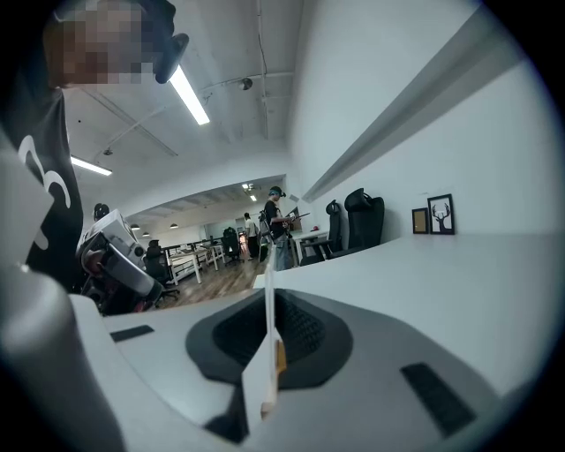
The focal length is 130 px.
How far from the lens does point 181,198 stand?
2.669 m

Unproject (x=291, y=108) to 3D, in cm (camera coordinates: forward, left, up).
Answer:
(172.3, -17.7, 188.6)

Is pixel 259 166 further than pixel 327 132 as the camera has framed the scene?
Yes

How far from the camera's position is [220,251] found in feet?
15.111

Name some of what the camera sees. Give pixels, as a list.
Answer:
- card [271, 328]
- wooden holder [279, 357]

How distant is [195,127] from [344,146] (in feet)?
8.889

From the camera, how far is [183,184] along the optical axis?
263.2cm

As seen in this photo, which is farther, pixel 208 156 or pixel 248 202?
pixel 248 202

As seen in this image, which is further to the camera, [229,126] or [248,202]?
[248,202]

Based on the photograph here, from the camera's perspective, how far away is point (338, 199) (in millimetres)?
1496

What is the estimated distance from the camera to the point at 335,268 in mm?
512

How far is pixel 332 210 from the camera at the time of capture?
4.886 ft

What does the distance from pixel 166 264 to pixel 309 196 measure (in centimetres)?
336.8

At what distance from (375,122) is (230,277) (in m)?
3.344

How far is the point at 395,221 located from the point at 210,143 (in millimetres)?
3558

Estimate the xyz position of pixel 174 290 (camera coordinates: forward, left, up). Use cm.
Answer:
(218.8, 220.6, -132.7)

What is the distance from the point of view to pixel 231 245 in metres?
4.158

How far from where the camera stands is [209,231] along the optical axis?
4.146 meters
